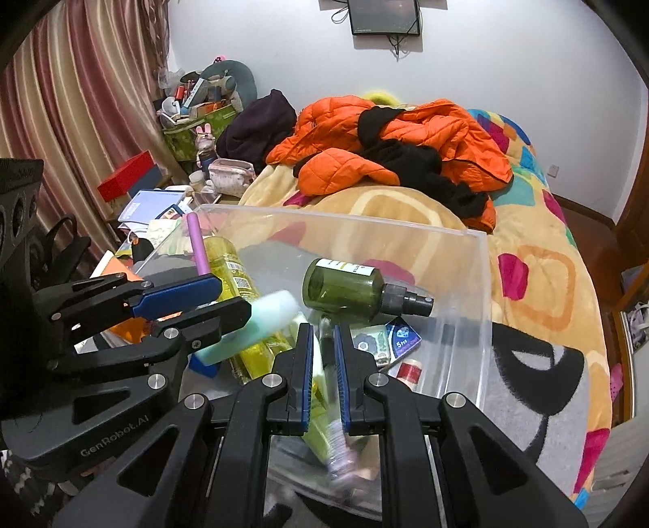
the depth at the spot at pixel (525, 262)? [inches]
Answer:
roughly 14.5 in
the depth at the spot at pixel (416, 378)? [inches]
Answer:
roughly 5.6 in
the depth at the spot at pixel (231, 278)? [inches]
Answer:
roughly 7.5 in
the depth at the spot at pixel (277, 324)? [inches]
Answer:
roughly 5.9 in
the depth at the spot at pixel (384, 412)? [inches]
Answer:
roughly 2.6 in
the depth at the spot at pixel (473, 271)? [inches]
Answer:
roughly 5.3 in
